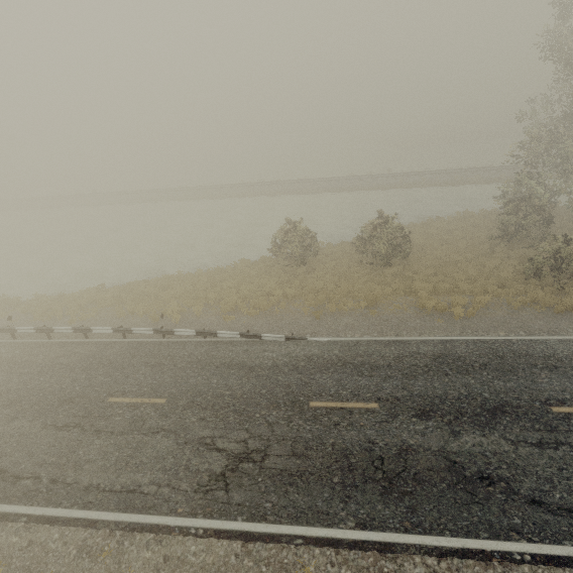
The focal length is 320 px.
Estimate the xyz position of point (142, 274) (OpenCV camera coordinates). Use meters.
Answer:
(-10.28, -0.88, 22.86)

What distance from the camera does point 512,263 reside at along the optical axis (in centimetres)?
1852

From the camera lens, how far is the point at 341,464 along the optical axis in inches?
363

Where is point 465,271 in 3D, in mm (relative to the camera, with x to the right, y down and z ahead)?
(10217, -884, 18606)

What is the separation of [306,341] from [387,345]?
3.38 meters

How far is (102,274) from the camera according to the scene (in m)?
23.7

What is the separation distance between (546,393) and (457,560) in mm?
6214

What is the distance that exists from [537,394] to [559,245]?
30.2 ft

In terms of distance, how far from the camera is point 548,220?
63.5 feet

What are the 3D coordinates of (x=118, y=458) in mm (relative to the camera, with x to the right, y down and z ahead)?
(-5120, 5207, 9918)

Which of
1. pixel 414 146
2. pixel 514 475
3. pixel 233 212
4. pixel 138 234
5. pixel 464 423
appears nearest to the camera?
pixel 514 475

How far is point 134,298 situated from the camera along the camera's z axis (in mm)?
18933

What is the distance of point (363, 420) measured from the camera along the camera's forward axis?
10.4 meters

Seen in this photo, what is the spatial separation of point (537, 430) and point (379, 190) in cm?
3217

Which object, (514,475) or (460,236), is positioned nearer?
(514,475)

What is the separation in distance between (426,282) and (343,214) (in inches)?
599

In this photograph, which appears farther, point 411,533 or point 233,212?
point 233,212

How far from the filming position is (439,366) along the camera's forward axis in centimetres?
1209

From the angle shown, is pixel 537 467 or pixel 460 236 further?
pixel 460 236

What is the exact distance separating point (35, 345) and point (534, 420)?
20.3 metres

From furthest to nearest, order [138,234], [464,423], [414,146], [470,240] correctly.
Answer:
[414,146] → [138,234] → [470,240] → [464,423]
